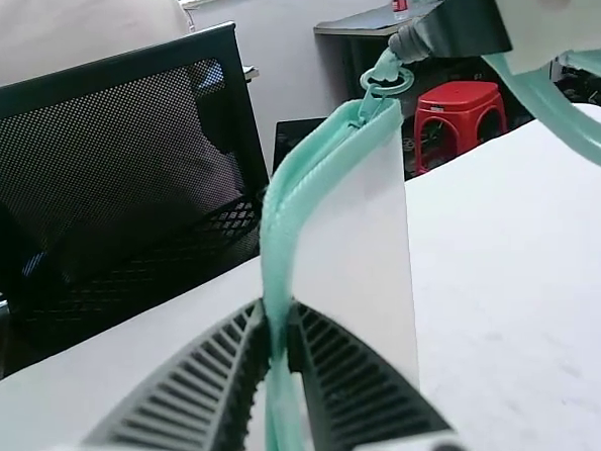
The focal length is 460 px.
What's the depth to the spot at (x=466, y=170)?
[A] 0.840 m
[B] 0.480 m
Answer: B
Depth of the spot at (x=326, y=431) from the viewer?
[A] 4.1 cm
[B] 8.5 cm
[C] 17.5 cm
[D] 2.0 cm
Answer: B
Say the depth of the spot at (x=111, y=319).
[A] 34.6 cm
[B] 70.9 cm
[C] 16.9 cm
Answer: B
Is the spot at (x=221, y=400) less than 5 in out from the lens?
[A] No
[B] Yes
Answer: B
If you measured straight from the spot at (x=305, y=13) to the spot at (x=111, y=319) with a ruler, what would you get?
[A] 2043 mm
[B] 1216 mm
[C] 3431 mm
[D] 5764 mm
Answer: A
